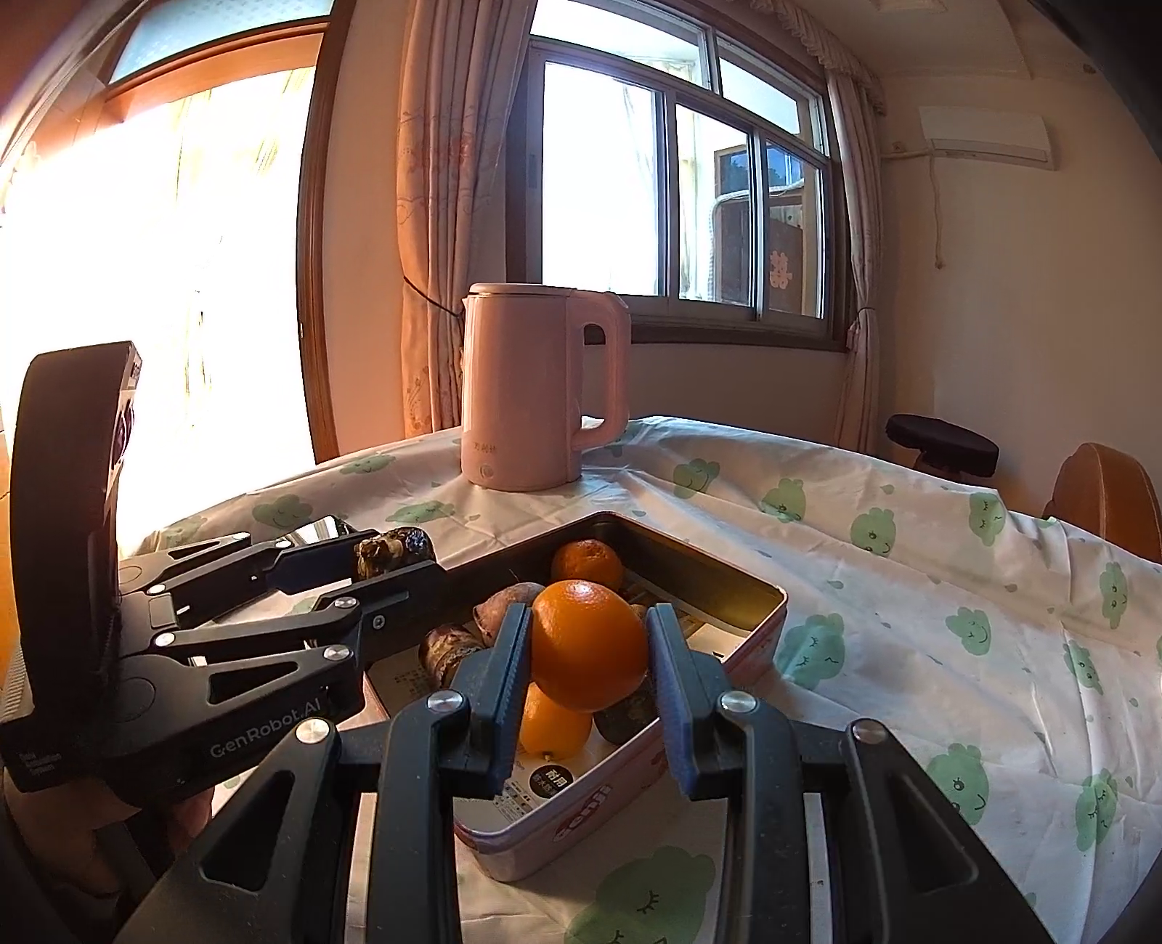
Is it false that the round orange at <554, 732> is closer to the camera than the kettle?
no
Towing the round orange at <554, 732> and the kettle away from the lens together, is the round orange at <554, 732> the trailing one?
yes
